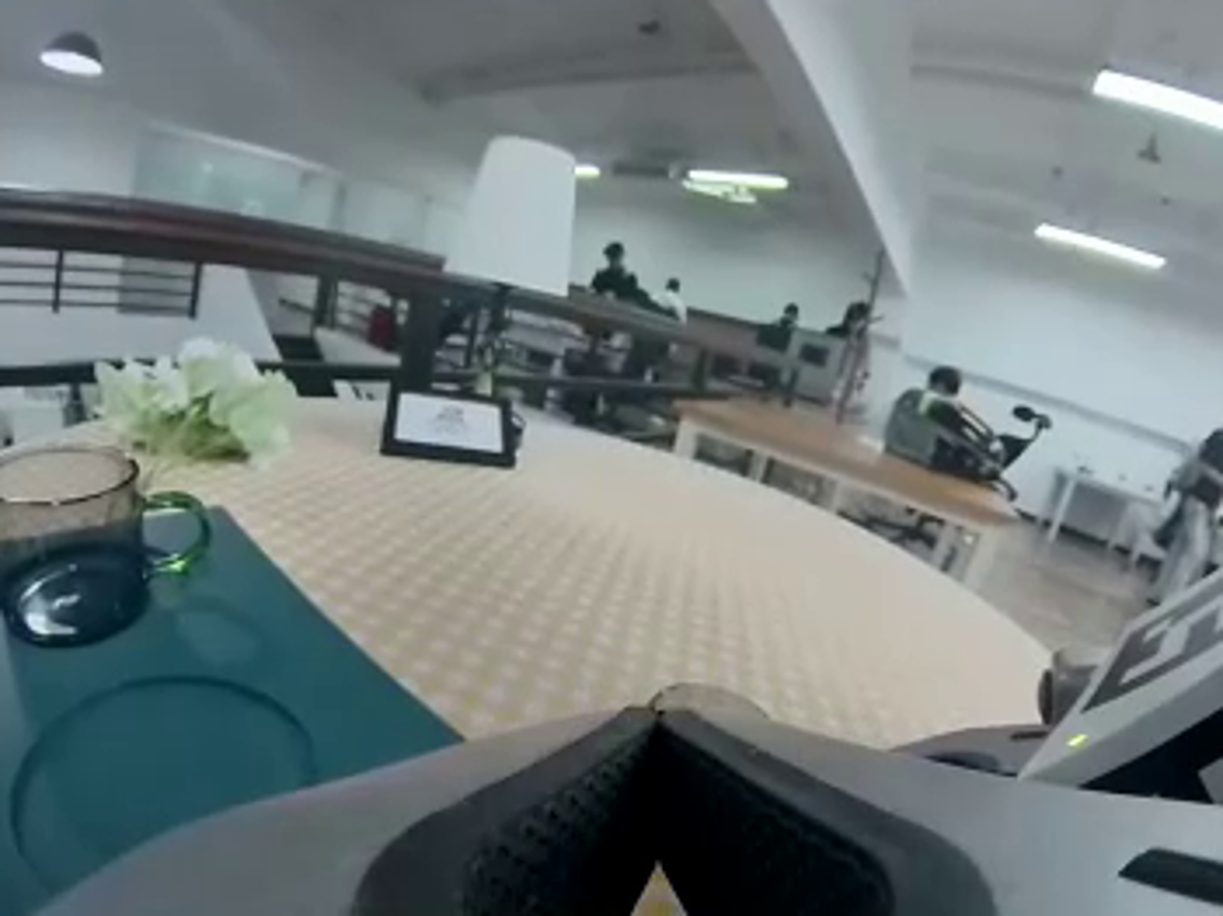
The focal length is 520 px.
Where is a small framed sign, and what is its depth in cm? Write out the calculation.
Location: (440, 430)
Endpoints: (384, 420), (516, 436)
Size in pixels = sqrt((516 - 384)^2 + (436 - 420)^2) = 133 px
True size ≈ 14.9 cm
Distance = focal length * true size / size in pixels = 520 * 14.9 / 133 = 58.3 cm
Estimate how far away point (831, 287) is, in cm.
502.7
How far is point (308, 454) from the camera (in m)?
0.460
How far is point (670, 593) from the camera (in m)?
0.389
